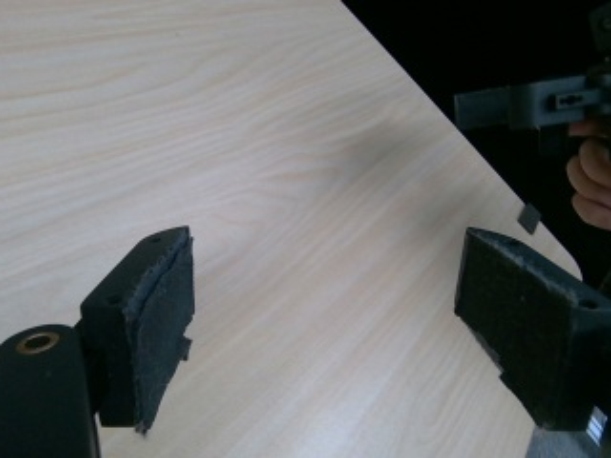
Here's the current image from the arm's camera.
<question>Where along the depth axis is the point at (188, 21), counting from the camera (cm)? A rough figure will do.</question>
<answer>approximately 33 centimeters</answer>
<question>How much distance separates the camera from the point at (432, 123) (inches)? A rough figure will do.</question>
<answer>approximately 18 inches</answer>
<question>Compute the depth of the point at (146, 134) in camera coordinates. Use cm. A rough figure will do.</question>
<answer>approximately 26 centimeters</answer>
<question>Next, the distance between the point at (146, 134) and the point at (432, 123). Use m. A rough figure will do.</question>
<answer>approximately 0.31 meters</answer>
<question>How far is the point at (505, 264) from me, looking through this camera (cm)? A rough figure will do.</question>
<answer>approximately 8 centimeters</answer>
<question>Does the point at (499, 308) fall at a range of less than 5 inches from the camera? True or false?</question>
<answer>true</answer>
